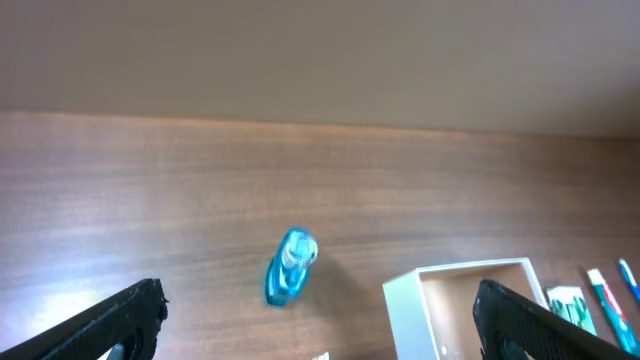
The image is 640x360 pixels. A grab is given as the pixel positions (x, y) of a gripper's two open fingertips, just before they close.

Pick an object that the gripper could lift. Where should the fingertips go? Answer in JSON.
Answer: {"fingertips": [[270, 261], [321, 262]]}

